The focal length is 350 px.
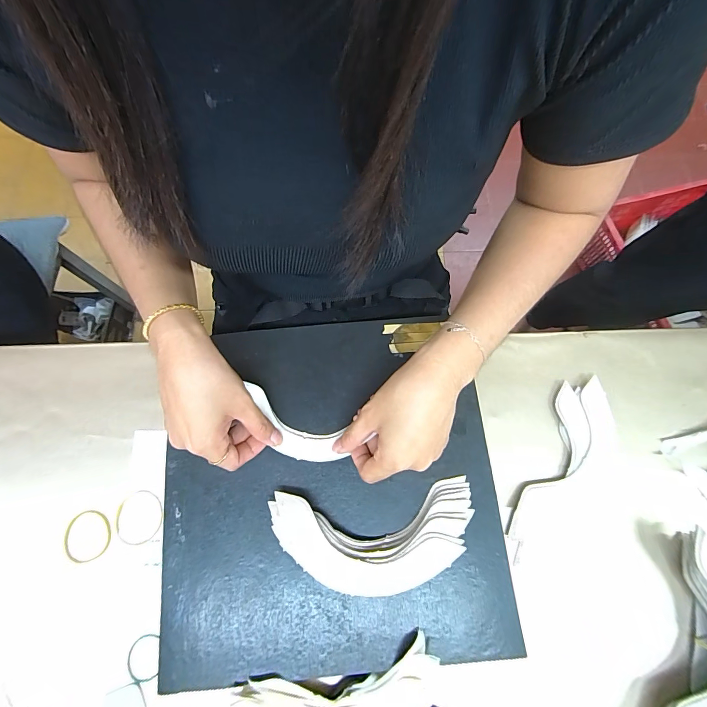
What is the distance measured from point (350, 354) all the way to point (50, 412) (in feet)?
1.063

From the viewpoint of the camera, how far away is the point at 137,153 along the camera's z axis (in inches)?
7.14

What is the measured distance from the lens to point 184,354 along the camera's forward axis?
268mm

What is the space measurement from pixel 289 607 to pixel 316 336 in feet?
0.807

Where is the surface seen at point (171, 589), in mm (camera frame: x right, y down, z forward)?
(-155, 202, 297)

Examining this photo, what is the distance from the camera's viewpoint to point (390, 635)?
0.943 ft

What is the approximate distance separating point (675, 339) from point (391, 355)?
0.326 meters

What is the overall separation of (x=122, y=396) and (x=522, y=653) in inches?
17.40

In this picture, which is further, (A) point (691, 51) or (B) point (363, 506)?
(B) point (363, 506)

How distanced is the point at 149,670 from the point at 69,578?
10.9 cm

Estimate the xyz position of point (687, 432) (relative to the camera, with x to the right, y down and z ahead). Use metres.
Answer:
(0.342, 0.081, 0.355)

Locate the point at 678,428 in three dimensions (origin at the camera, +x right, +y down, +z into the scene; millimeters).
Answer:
(335, 77, 359)

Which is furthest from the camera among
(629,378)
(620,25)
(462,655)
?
(629,378)

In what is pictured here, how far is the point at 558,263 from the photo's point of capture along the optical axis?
0.295 meters

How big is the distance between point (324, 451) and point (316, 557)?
3.40 inches

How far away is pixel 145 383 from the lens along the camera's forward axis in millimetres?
380

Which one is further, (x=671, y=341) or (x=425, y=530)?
(x=671, y=341)

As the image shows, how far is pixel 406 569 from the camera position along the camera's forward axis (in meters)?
0.284

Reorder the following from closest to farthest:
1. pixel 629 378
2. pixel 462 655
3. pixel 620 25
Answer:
pixel 620 25 → pixel 462 655 → pixel 629 378

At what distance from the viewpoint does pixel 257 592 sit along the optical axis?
29.7 cm

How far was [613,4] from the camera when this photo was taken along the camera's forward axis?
0.133 meters

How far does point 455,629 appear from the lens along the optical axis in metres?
0.286

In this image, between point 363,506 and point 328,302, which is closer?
point 363,506
